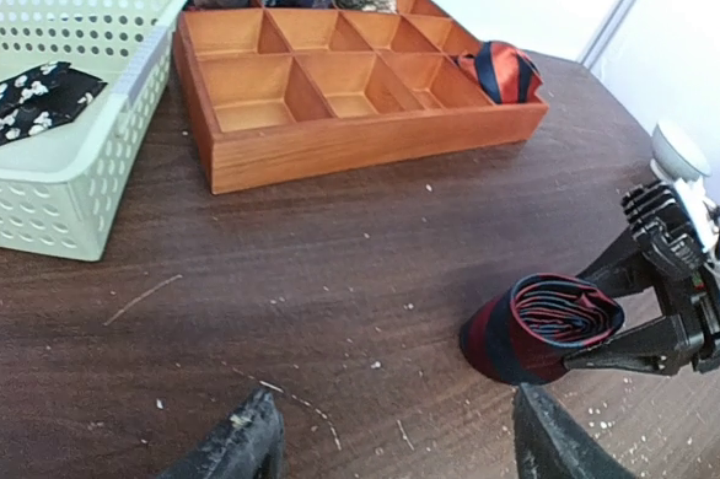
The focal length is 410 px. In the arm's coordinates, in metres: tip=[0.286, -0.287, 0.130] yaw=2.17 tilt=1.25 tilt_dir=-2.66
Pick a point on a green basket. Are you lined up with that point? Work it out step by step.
Green basket: at (55, 181)
Spot straight below the gripper: (316, 465)
Offset right in the picture: about -0.144 m
Offset up in the picture: about 0.072 m
Picture right, in the arm's axes = (cos(yaw), sin(yaw)) = (cos(2.17), sin(2.17)) = (-0.564, 0.826)
Picture up, in the arm's axes = (-sin(yaw), cos(yaw)) = (-0.826, -0.564)
Move = offset right * picture right + offset up * picture up = -0.144 * (-0.564, 0.826) + 0.072 * (-0.826, -0.564) = (0.022, -0.160) m
Target = tip + move = (0.286, -0.287) + (0.022, -0.160) = (0.308, -0.447) m
Length of the move = sqrt(0.022^2 + (-0.160)^2) = 0.162 m
Lined up (within 0.02 m)? 0.162 >= 0.02, so no
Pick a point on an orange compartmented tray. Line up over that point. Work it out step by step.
Orange compartmented tray: at (299, 92)
Spot straight below the gripper: (316, 465)
Offset right in the picture: about -0.055 m
Offset up in the picture: about 0.252 m
Picture right, in the arm's axes = (cos(yaw), sin(yaw)) = (cos(2.17), sin(2.17)) = (-0.564, 0.826)
Picture up, in the arm's axes = (-sin(yaw), cos(yaw)) = (-0.826, -0.564)
Move = offset right * picture right + offset up * picture up = -0.055 * (-0.564, 0.826) + 0.252 * (-0.826, -0.564) = (-0.177, -0.188) m
Target = tip + move = (0.286, -0.287) + (-0.177, -0.188) = (0.109, -0.475) m
Length of the move = sqrt((-0.177)^2 + (-0.188)^2) = 0.258 m
Lined up to begin with (within 0.02 m)? 0.258 >= 0.02, so no
